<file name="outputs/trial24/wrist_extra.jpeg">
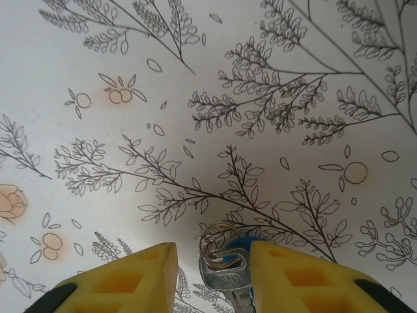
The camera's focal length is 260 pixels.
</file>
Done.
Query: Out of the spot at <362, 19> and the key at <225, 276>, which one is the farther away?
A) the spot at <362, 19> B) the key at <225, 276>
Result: B
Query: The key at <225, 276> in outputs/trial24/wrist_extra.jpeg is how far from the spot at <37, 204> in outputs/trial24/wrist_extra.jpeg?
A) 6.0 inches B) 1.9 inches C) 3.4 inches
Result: C
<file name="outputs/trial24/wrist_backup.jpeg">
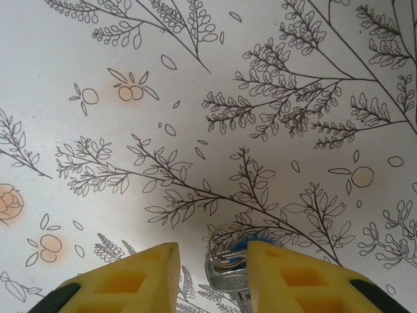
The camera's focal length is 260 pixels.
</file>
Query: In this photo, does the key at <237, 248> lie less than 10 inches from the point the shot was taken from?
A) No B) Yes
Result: B
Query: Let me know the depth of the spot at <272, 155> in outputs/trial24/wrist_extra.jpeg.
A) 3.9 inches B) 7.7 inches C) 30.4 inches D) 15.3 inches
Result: A
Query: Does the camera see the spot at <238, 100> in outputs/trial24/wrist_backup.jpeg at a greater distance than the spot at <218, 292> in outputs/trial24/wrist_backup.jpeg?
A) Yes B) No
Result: B
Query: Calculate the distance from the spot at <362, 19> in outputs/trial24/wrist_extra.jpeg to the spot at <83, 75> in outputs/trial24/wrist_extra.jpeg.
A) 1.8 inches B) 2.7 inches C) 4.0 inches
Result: C
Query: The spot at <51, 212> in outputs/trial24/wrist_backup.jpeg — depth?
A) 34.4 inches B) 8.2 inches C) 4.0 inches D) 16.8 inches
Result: C
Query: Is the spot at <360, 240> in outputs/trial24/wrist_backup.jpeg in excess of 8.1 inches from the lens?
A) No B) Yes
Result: A
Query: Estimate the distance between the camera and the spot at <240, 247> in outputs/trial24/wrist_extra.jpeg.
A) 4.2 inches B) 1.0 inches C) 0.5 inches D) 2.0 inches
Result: A
